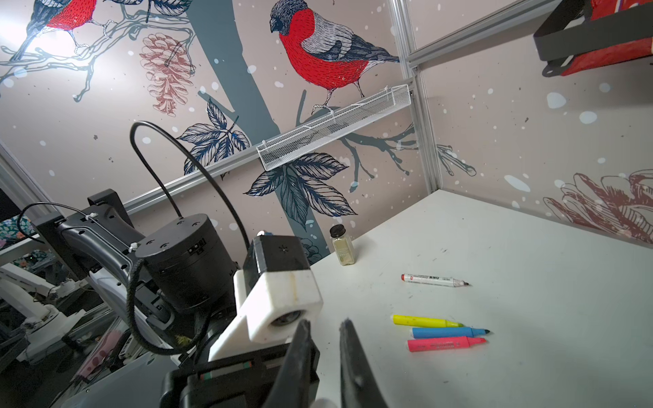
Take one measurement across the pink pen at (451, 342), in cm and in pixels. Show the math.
Physical size ≈ 12.0 cm
Edges: (408, 346), (485, 340)
Apparent size = √((485 − 408)² + (346 − 340)²) = 77 px
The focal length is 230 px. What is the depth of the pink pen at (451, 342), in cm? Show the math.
Distance from the camera = focal length × physical size ÷ apparent size = 230 × 12.0 ÷ 77 = 35.8 cm
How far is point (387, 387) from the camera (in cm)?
36.4
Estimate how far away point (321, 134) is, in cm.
64.6
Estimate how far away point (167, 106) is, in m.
0.566
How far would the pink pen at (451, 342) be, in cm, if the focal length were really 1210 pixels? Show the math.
Distance from the camera = focal length × physical size ÷ apparent size = 1210 × 12.0 ÷ 77 = 188.6 cm
